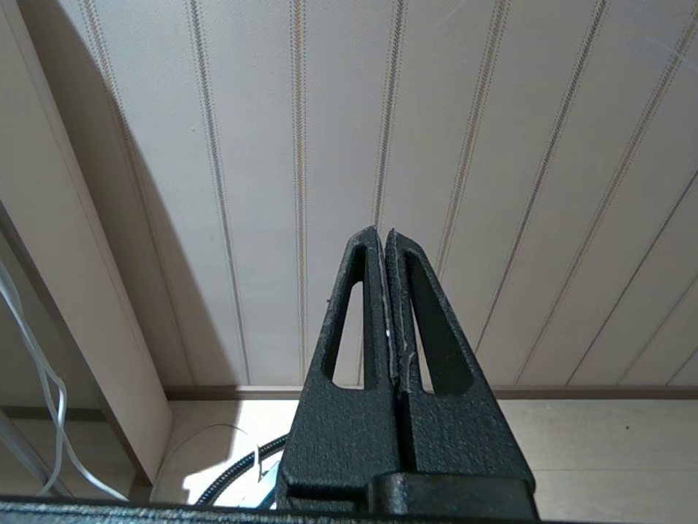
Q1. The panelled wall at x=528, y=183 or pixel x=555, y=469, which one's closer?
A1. The panelled wall at x=528, y=183 is closest.

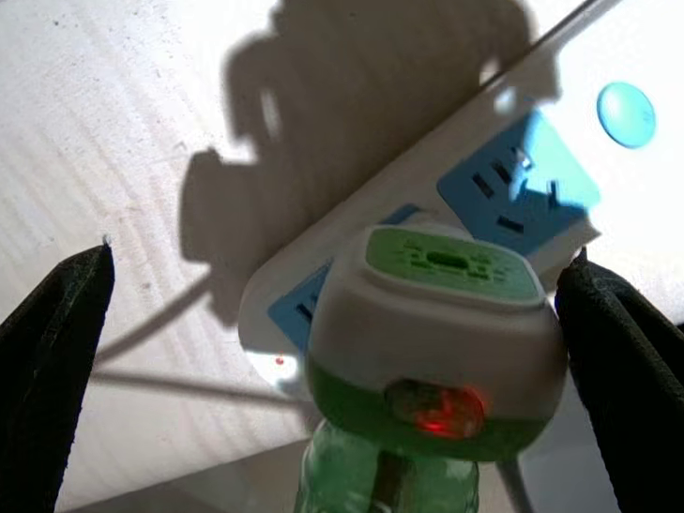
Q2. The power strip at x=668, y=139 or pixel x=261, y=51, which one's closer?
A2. The power strip at x=668, y=139 is closest.

